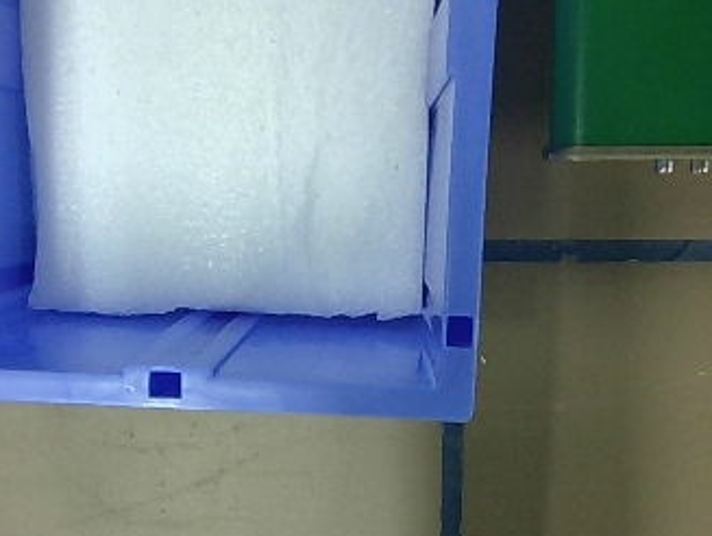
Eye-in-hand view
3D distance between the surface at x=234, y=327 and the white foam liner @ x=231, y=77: 10.2 cm.
